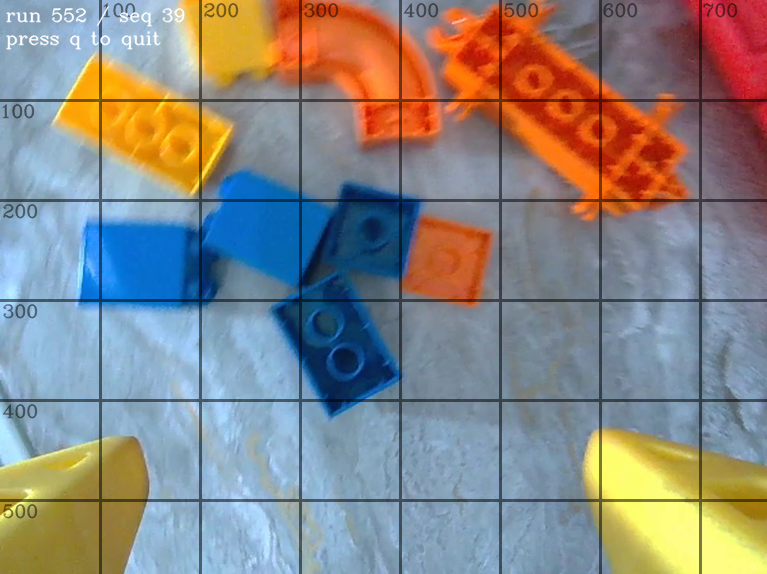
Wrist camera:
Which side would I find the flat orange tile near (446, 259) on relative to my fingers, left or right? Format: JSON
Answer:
{"result": "right"}
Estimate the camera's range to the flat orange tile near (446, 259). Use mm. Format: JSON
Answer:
{"result_mm": 204}
